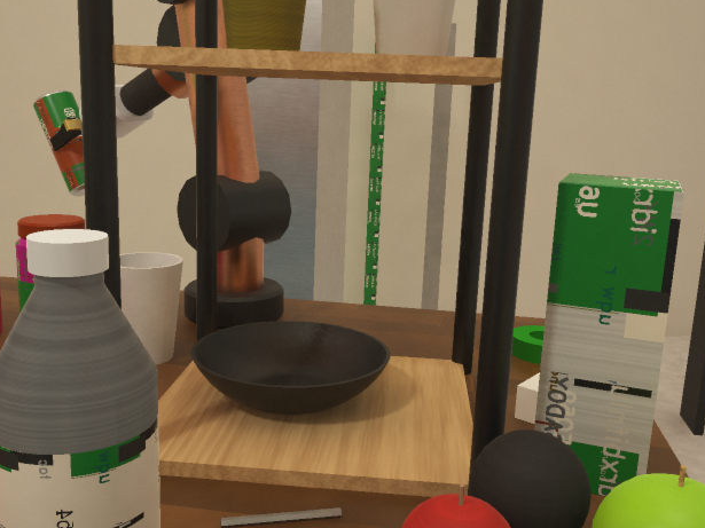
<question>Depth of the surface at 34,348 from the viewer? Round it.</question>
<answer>11 in</answer>
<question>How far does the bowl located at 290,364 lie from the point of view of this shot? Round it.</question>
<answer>25 in</answer>
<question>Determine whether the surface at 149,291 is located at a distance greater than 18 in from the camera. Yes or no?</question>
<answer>Yes</answer>
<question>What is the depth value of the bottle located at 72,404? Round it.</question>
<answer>11 in</answer>
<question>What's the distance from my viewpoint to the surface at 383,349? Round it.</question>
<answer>24 in</answer>
